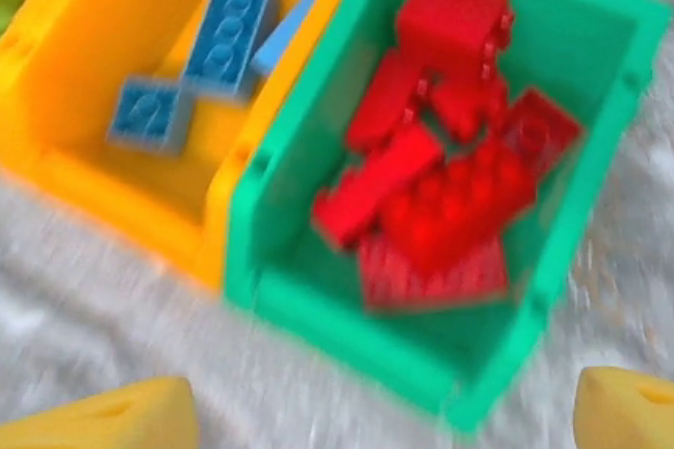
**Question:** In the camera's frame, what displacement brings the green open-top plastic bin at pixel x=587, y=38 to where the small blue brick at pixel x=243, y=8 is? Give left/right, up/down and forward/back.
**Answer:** 0.157 meters left / 0.031 meters up / 0.072 meters forward

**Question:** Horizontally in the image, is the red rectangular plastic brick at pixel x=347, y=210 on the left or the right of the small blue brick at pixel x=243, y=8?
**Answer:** right

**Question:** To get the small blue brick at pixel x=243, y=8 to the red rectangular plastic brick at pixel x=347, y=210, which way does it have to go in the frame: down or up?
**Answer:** down

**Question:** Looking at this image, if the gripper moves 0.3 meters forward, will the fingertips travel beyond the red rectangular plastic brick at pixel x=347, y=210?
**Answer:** yes

